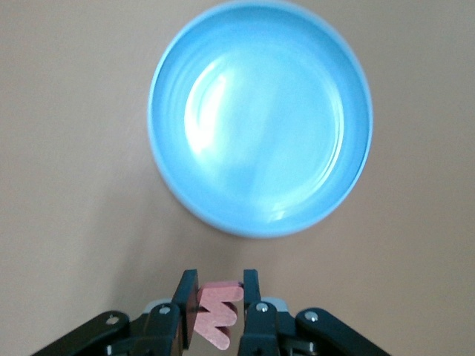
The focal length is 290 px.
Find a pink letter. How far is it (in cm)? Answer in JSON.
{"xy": [215, 314], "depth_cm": 15.3}
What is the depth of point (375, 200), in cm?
29.7
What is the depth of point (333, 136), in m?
0.278
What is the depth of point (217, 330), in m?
0.156
